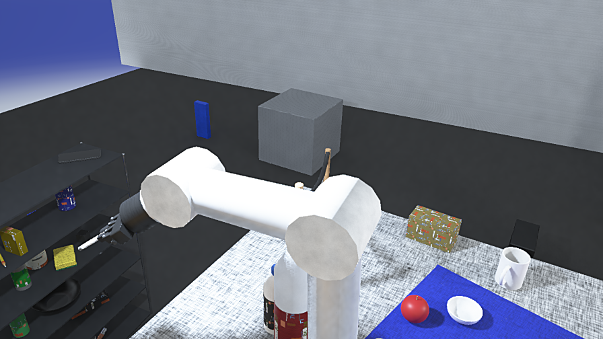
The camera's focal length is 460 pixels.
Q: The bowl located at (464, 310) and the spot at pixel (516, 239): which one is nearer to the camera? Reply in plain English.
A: Of the bowl located at (464, 310) and the spot at pixel (516, 239), the one in front from the camera's view is the bowl located at (464, 310).
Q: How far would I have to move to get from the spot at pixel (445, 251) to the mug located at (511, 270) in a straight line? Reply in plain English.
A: Between the spot at pixel (445, 251) and the mug located at (511, 270), the distance is 0.20 m.
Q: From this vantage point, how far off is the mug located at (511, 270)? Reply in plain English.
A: The mug located at (511, 270) lies at roughly 1.21 m from the camera.
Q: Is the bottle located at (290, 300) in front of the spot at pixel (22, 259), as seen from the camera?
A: yes
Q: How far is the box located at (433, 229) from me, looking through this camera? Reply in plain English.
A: Seen from the camera, the box located at (433, 229) lies at a depth of 1.35 m.
